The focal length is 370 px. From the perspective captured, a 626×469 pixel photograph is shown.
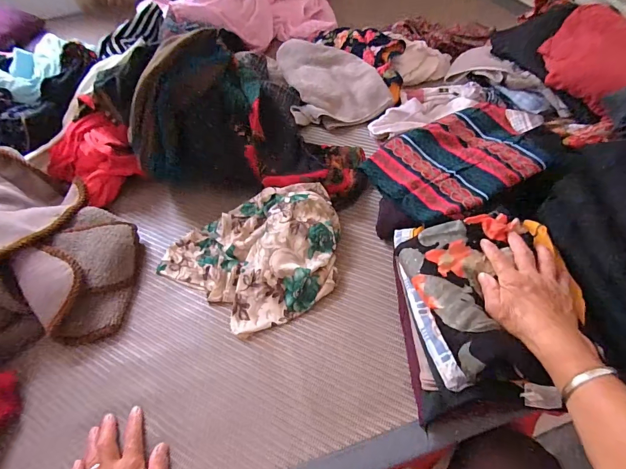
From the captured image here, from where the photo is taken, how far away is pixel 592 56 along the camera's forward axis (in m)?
0.734

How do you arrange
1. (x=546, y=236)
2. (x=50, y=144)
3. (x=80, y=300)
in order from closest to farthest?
(x=546, y=236)
(x=80, y=300)
(x=50, y=144)

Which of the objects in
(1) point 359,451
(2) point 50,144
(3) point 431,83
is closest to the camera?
(1) point 359,451

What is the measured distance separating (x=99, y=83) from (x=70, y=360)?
511mm

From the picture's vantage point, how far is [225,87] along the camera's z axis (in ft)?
2.466

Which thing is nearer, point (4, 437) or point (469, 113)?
point (4, 437)

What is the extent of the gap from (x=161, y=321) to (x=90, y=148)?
398 millimetres

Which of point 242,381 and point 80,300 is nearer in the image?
point 242,381

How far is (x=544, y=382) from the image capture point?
0.409 metres

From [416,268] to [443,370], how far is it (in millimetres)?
133

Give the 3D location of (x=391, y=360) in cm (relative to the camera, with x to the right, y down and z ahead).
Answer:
(11.4, 18.3, 53.3)

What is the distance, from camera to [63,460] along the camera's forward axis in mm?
483

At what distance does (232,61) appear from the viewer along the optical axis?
77.5cm

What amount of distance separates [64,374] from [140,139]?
431mm

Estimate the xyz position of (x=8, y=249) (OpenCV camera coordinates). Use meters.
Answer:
(-0.484, 0.024, 0.587)

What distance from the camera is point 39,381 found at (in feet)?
1.753

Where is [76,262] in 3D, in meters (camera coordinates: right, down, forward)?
(-0.395, 0.046, 0.616)

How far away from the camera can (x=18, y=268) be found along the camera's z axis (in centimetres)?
58.7

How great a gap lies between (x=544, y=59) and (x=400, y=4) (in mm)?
907

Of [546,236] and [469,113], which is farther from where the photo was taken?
[469,113]

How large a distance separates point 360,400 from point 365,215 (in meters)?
0.332

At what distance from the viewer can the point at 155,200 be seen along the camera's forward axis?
77.5cm

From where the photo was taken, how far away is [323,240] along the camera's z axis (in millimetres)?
626
